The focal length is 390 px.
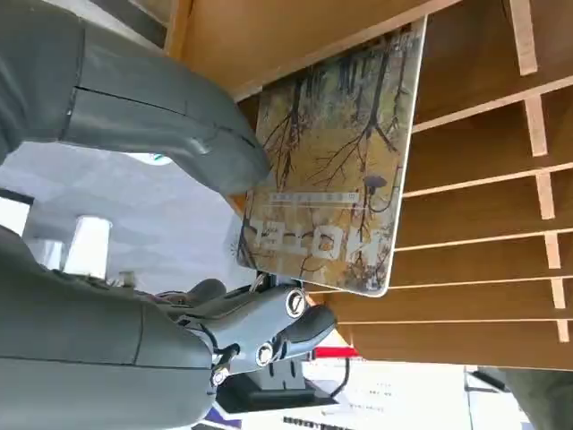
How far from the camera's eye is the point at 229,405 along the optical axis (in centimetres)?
103.6

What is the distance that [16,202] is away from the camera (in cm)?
235.2

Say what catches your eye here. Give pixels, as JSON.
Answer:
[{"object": "card", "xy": [332, 171]}]

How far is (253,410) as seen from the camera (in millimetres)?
1057

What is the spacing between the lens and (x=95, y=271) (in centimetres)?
258.9

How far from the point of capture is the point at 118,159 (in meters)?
1.861

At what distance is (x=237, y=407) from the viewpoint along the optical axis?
104.0cm
